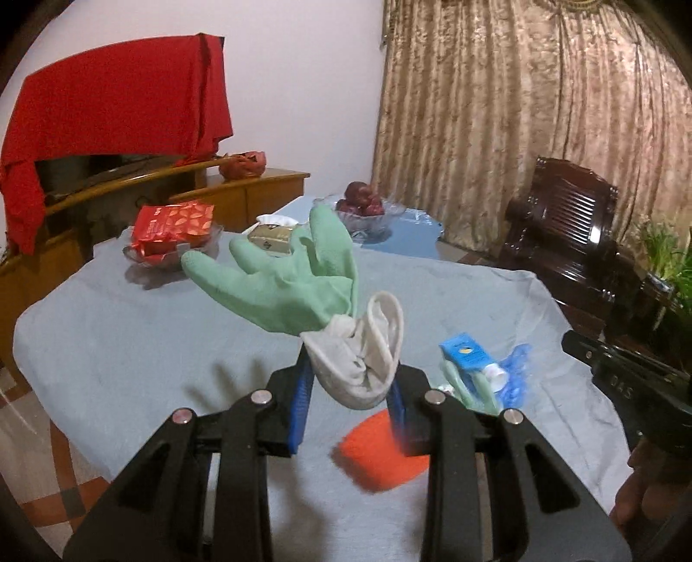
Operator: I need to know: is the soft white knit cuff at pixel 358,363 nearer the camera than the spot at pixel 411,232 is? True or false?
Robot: true
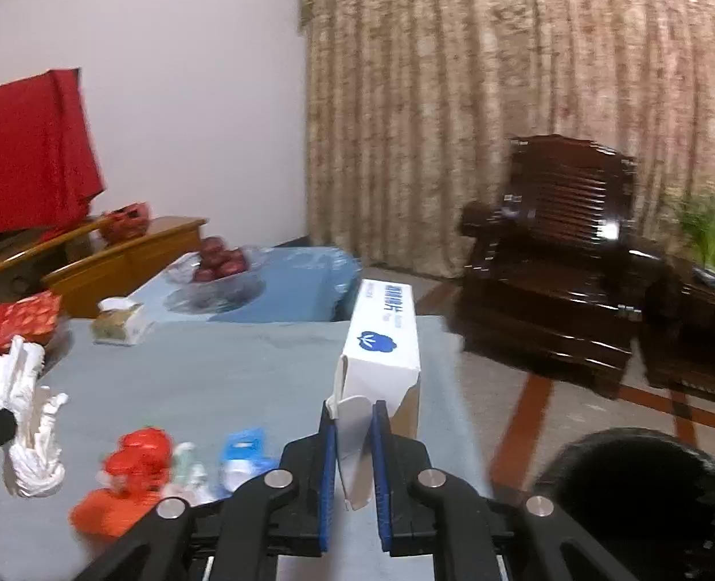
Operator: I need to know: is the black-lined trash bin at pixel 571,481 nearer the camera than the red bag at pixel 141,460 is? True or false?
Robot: false
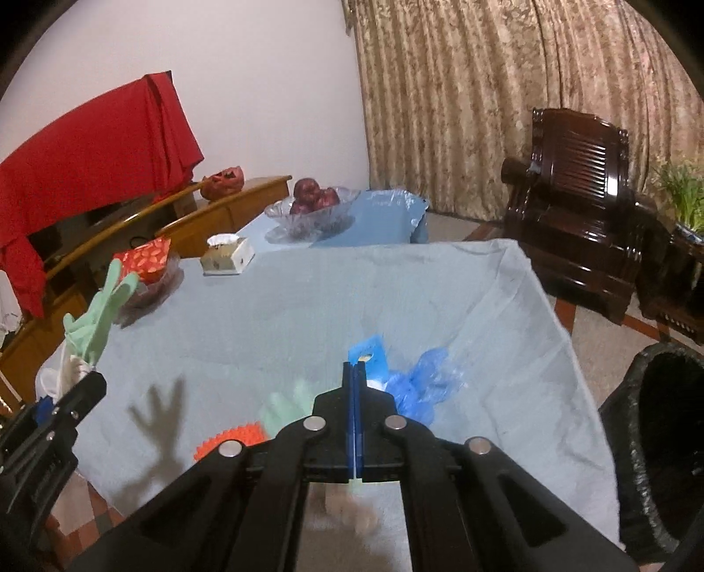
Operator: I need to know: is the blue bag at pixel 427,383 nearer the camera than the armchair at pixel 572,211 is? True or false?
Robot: true
